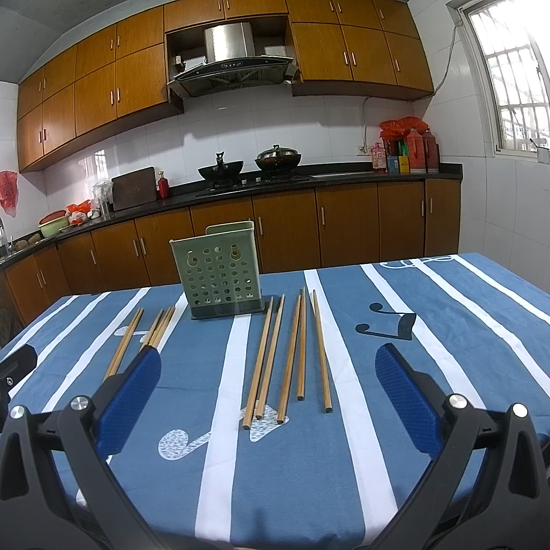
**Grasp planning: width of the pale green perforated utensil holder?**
~129 millimetres

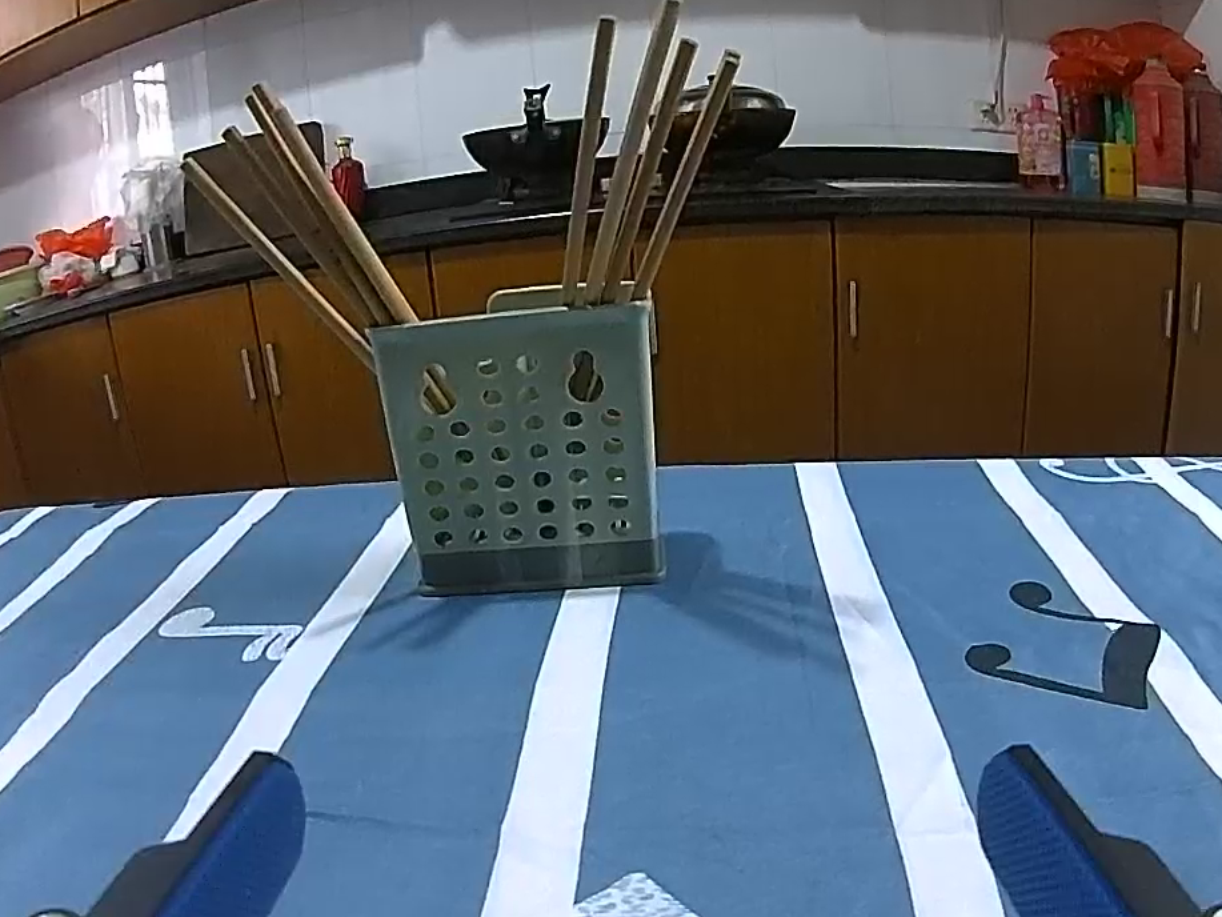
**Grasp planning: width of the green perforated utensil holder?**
~128 millimetres

